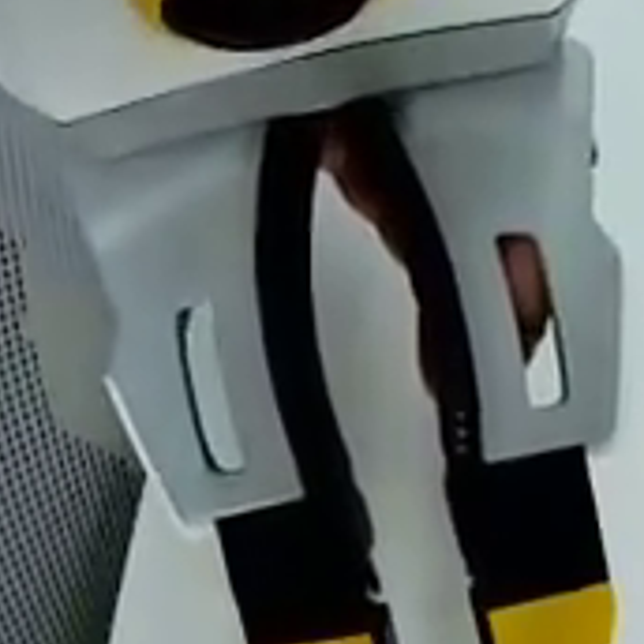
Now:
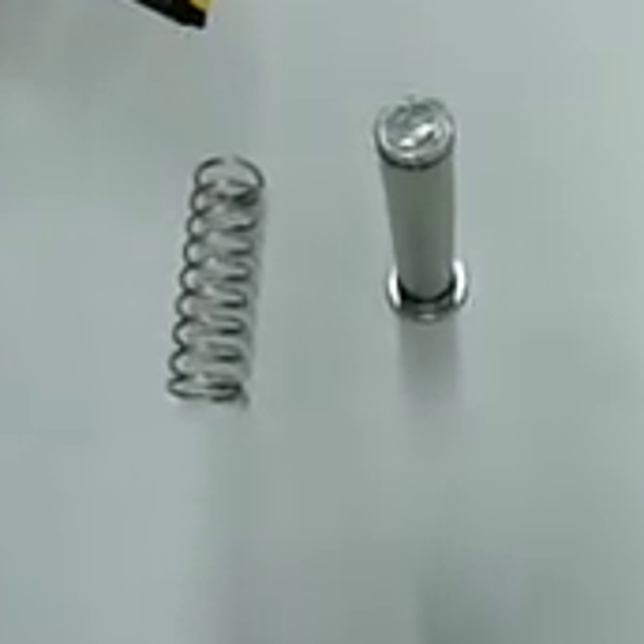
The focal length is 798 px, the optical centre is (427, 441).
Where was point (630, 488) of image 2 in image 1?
out of view
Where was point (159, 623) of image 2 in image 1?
out of view
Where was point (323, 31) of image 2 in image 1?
out of view
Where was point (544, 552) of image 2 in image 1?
out of view
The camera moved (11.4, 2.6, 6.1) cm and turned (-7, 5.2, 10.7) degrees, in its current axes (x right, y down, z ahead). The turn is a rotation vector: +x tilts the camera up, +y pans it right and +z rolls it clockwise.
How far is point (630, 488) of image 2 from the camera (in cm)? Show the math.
Match in image 1: out of view, so can't triangulate
Estimated depth ≈ 16.1 cm
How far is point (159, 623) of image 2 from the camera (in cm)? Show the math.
Match in image 1: out of view, so can't triangulate
Estimated depth ≈ 15.3 cm
